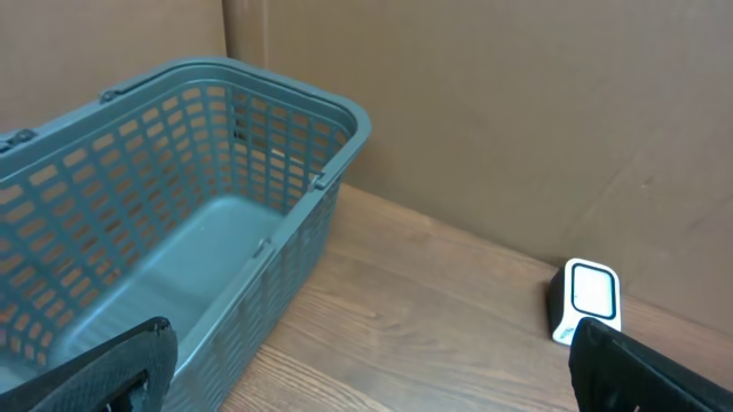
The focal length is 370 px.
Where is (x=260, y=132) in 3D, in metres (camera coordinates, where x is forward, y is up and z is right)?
(0.610, 0.124, -0.177)

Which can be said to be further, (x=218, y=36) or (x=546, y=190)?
(x=218, y=36)

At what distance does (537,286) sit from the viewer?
0.682 meters

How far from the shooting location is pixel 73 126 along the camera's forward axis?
0.409m

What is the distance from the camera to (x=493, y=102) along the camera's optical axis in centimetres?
59.0

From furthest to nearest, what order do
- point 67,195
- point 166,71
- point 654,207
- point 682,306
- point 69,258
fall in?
point 682,306 > point 654,207 > point 166,71 > point 69,258 > point 67,195

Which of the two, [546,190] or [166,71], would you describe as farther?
[546,190]

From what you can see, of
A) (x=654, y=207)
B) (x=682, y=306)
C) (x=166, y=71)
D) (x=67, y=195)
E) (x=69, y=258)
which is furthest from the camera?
(x=682, y=306)

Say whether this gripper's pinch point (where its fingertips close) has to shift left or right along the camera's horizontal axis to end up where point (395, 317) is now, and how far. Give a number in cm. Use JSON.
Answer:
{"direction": "right", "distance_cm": 4.5}

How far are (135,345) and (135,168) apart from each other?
20.51 inches

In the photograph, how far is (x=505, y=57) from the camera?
543 mm

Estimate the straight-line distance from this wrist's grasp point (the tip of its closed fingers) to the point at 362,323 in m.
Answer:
0.503

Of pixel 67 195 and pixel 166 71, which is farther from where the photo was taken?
pixel 166 71

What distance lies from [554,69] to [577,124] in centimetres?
9.2

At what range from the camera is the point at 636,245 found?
24.91 inches

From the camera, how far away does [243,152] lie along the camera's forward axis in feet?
2.095

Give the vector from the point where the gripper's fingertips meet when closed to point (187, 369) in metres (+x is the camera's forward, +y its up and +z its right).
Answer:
(0.156, -0.076, -0.122)

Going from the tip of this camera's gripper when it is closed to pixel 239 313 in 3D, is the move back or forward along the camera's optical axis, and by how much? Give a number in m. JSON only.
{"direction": "forward", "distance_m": 0.235}

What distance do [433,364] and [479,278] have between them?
0.636 feet

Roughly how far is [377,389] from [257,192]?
40.0 centimetres

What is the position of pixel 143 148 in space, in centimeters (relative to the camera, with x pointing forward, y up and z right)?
(51.4, 8.3, -31.2)

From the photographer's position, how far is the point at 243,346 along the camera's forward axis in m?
0.398

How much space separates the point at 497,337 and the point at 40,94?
0.738 m

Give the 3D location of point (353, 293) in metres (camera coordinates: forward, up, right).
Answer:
(0.613, -0.142, -0.024)

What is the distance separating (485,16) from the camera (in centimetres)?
52.4

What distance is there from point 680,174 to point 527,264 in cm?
28.2

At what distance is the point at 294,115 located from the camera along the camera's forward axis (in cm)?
54.3
